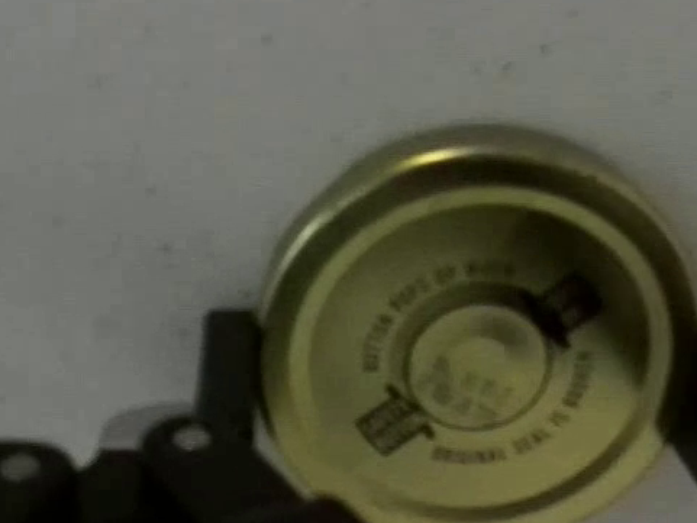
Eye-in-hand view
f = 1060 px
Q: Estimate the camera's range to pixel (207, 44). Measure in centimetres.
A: 14.0 cm
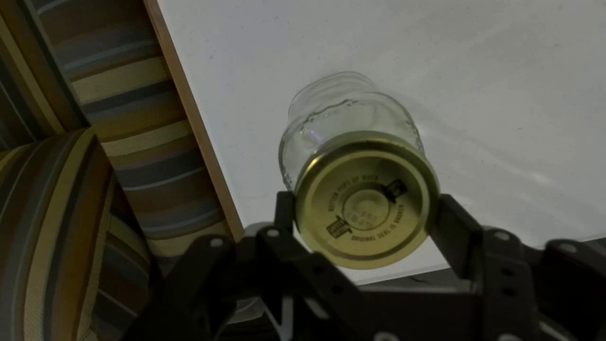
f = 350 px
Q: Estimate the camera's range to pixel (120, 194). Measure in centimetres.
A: 44.3 cm
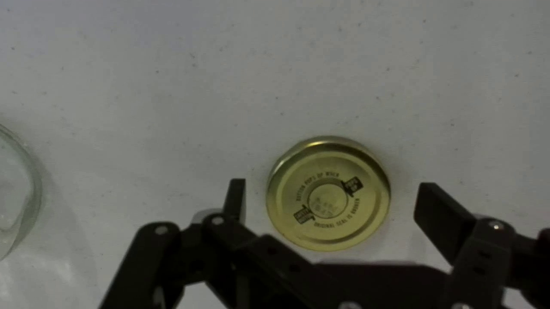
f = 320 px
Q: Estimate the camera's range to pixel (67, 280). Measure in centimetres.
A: 20.2 cm
